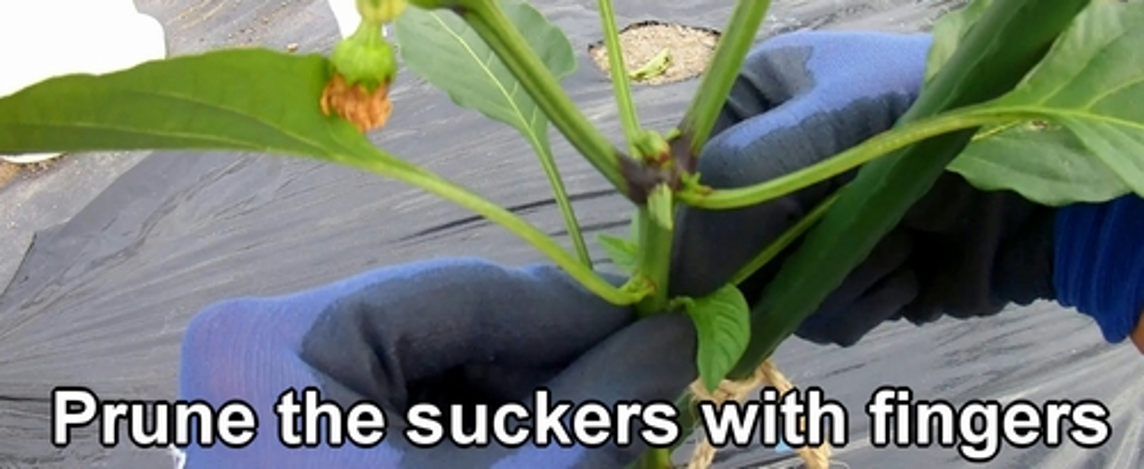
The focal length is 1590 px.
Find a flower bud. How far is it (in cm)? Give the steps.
Location: (360, 78)
Opposite edges: (358, 129), (360, 3)
Span in pixels = √((360 - 358)² + (129 - 3)²) = 126 px
True span ≈ 3.0 cm
Depth = focal length × true span / span in pixels = 1590 × 3.0 / 126 = 37.9 cm
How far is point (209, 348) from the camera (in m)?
0.51
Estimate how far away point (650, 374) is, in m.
0.50
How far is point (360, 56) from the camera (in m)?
0.38
